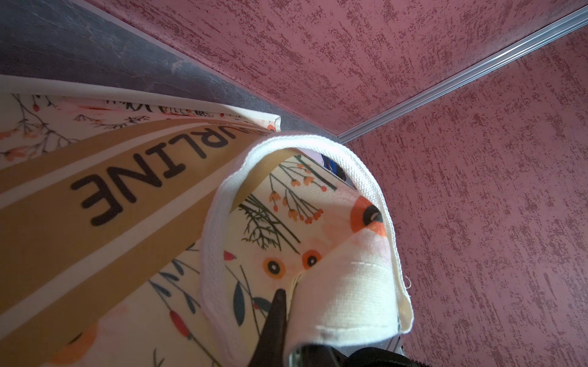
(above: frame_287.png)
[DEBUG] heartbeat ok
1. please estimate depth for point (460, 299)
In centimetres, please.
69.3
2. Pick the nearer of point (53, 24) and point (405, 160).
point (53, 24)
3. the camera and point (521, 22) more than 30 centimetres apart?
yes
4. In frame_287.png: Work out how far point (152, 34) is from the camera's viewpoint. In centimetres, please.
36.1
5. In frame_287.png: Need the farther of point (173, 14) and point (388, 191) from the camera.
point (388, 191)
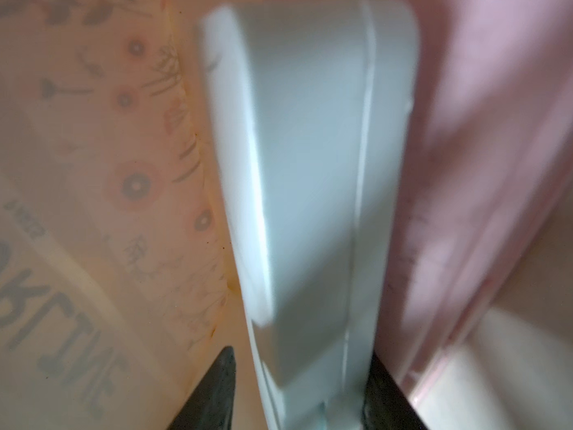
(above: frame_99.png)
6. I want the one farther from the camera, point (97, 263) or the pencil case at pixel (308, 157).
point (97, 263)
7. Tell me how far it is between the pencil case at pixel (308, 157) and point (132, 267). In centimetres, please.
16.2
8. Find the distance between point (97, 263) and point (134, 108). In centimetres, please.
8.1
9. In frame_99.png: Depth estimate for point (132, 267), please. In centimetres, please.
17.2
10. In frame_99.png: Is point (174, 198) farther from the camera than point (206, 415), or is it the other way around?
point (174, 198)
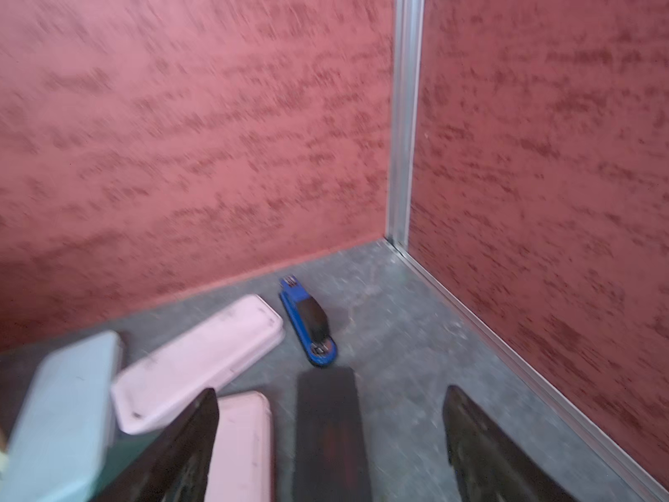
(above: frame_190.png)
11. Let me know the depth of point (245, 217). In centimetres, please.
49.6
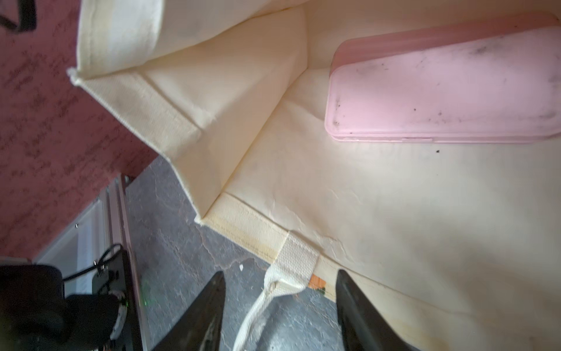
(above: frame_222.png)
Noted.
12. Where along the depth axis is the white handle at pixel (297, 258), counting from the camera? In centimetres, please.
18.9
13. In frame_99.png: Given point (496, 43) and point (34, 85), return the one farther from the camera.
point (34, 85)
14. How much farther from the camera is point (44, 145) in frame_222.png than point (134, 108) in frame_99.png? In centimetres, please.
24.3
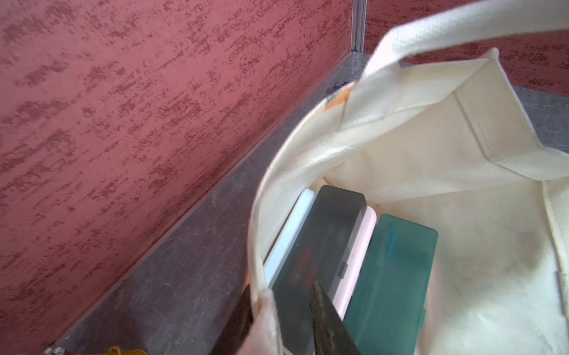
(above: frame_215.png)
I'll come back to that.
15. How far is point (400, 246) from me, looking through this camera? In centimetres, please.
26.9
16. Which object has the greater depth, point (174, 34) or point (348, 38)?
point (348, 38)
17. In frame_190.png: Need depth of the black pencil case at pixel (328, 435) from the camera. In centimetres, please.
27.7
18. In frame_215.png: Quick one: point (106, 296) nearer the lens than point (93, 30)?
no
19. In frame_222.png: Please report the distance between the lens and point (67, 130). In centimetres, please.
39.8
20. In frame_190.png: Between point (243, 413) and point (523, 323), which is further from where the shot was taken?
point (523, 323)
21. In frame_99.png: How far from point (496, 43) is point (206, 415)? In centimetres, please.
9.5
